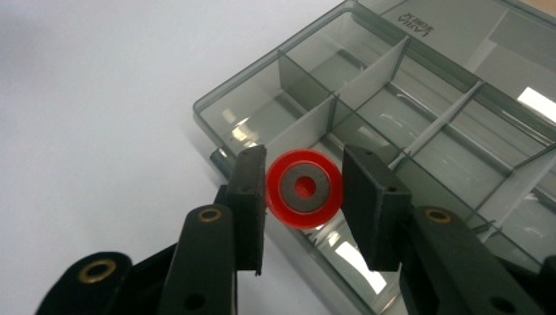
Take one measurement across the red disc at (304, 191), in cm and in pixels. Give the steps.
Actual size ≈ 2.4 cm
Opposite edges: (304, 150), (304, 227)
Size in pixels = 227 - 150 = 77 px
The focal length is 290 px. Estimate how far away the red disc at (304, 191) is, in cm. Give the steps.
Distance from the camera = focal length × actual size / size in pixels = 290 × 2.4 / 77 = 9.0 cm
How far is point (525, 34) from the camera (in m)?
0.217
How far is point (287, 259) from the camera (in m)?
0.161
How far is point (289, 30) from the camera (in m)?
0.236
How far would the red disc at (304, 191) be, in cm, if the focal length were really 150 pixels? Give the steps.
Distance from the camera = focal length × actual size / size in pixels = 150 × 2.4 / 77 = 4.7 cm
